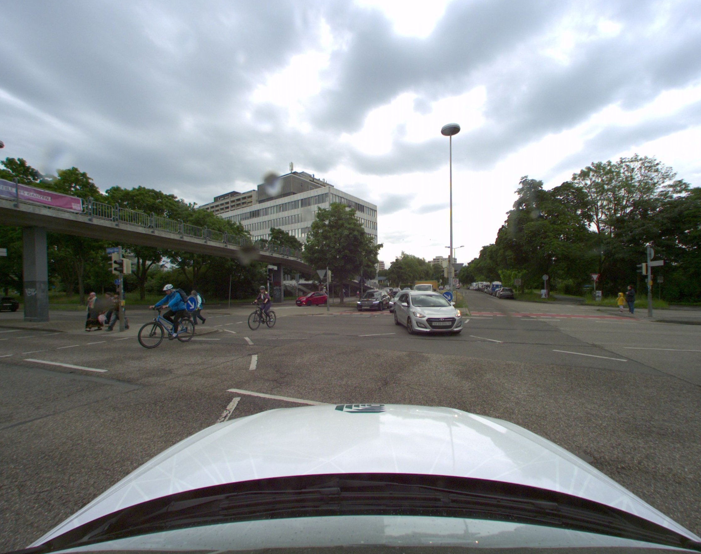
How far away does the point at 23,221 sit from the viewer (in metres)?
15.2

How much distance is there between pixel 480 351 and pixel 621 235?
30.9 metres

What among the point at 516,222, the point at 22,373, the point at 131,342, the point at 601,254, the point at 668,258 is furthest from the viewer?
the point at 516,222

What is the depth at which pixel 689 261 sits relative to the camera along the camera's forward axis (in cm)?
2464

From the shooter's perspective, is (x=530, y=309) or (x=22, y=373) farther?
(x=530, y=309)

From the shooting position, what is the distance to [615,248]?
91.0ft

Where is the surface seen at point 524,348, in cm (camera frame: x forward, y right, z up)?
(743, 436, -179)

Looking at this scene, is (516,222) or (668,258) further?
(516,222)

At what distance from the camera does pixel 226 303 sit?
3591 cm

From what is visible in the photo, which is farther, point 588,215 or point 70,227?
point 588,215

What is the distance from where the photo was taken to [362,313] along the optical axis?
19373 millimetres

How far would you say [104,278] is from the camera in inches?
1816

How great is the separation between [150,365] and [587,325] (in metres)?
14.8

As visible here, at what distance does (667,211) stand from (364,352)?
34726 millimetres

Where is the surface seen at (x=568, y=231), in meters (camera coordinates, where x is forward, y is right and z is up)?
(31.07, 22.62, 4.57)

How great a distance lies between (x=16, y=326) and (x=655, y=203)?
46013 millimetres

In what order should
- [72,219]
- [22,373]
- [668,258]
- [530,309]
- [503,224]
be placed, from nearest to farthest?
1. [22,373]
2. [72,219]
3. [530,309]
4. [668,258]
5. [503,224]

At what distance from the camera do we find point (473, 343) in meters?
8.30

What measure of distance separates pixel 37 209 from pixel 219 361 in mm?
15483

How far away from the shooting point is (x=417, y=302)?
1205cm

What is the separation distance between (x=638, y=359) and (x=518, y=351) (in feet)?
7.23

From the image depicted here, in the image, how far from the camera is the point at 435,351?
7268mm

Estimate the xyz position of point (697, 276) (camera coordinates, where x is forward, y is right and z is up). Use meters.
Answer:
(24.99, 29.31, 0.00)
